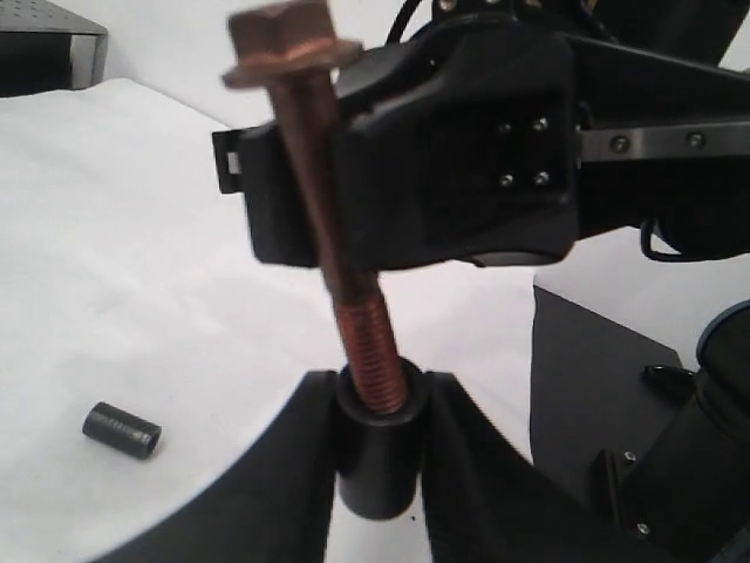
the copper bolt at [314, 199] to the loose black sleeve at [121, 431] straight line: 247 millimeters
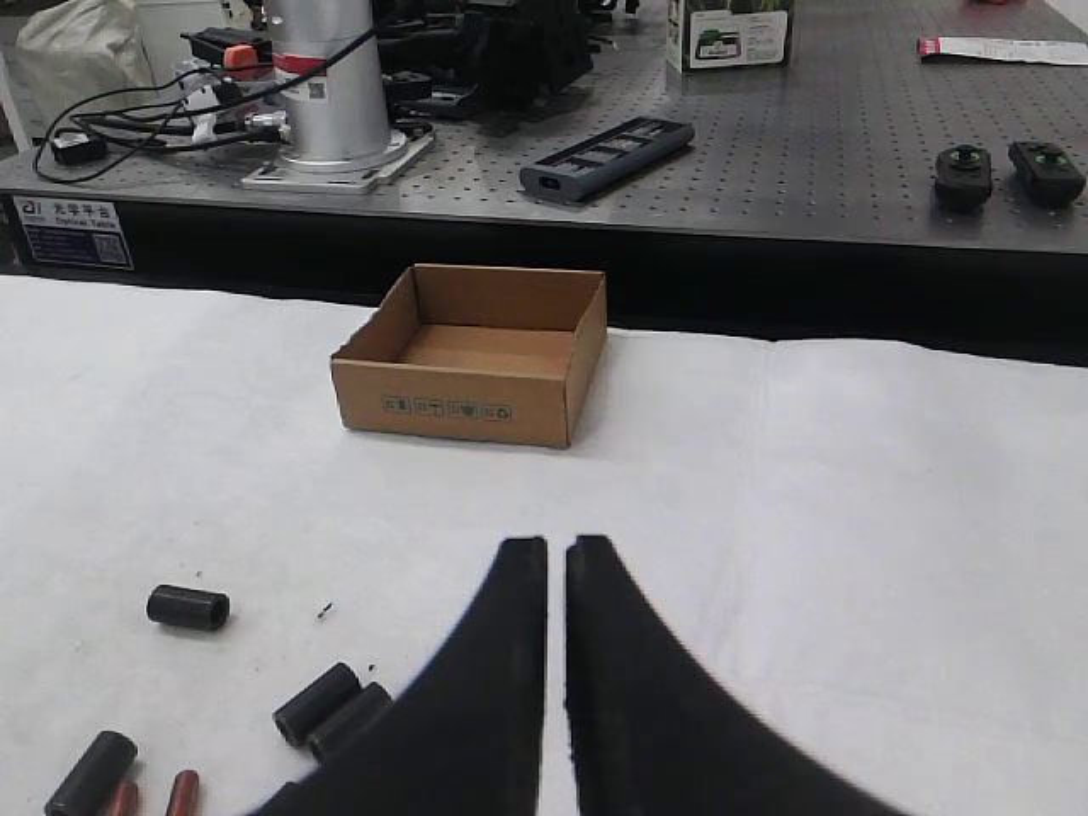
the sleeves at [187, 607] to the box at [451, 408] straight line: 181 millimeters
